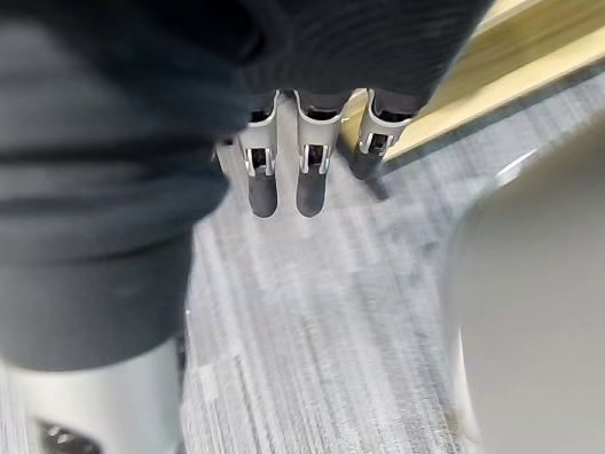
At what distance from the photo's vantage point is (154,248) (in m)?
0.055

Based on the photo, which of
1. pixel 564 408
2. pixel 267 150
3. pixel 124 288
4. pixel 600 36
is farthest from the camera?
pixel 600 36

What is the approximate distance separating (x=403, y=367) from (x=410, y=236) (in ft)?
0.666

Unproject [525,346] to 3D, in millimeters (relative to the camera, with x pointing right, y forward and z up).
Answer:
(71, 111, -38)

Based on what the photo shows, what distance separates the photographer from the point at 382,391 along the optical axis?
54.0 centimetres

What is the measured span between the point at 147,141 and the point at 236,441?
0.712 meters

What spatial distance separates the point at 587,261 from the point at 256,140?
118mm

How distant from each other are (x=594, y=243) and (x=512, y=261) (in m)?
0.023

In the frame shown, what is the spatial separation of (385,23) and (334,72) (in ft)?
0.049

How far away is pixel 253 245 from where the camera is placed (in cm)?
67.2

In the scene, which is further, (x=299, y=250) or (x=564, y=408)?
(x=299, y=250)

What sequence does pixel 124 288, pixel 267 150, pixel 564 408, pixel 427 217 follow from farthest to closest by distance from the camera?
pixel 427 217 → pixel 267 150 → pixel 564 408 → pixel 124 288

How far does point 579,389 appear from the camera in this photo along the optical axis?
0.105 meters

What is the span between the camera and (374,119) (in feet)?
0.434

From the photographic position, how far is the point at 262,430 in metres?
0.607

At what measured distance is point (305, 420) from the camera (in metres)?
0.580

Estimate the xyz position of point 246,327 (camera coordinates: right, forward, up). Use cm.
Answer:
(-10.6, 65.1, -19.0)

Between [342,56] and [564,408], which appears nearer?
[342,56]

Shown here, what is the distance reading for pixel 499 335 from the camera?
0.114m

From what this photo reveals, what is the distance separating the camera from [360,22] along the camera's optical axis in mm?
60

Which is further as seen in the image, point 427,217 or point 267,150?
point 427,217

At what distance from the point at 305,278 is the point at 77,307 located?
1.892ft

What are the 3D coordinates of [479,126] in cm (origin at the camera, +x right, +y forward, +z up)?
(27.3, 54.2, 15.5)
